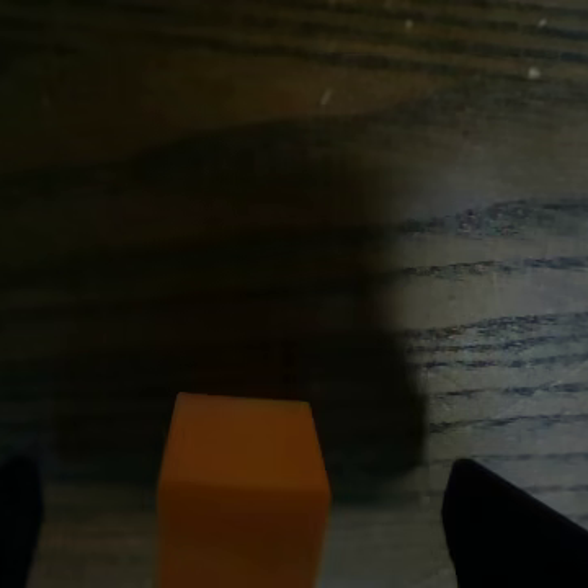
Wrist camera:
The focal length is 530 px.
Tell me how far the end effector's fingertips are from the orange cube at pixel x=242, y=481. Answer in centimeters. The orange cube at pixel x=242, y=481 lies roughly 2.4 cm from the fingertips.
